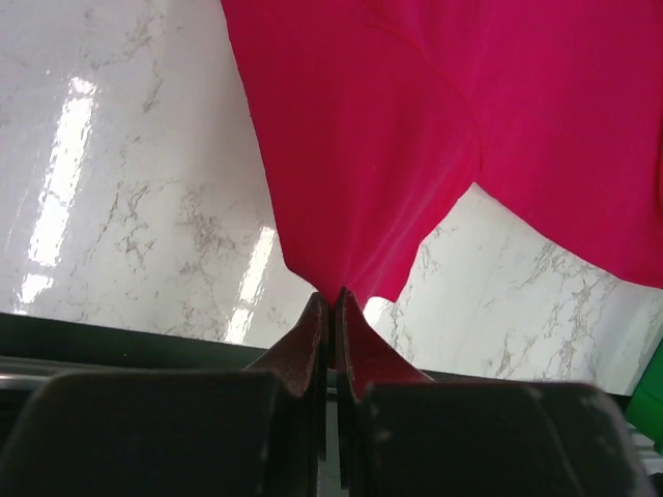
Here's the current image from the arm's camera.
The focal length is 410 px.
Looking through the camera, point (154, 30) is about 0.223 meters away.
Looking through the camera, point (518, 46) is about 0.314 meters away.
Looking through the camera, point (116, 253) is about 0.249 meters away.
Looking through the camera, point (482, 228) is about 0.362 meters away.
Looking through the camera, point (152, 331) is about 0.271 meters away.
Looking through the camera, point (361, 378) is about 0.074 meters away.
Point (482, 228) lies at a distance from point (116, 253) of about 0.289 meters.
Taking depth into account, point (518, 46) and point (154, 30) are 0.262 meters apart.
